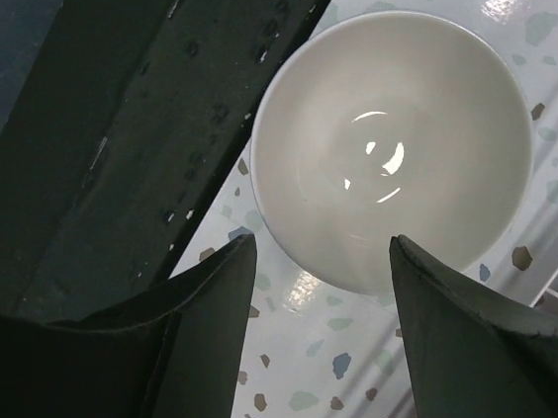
What's the fingertip-to-target distance if the target is the white bowl at pixel (392, 129)? A rough figure will do.
=> 10 cm
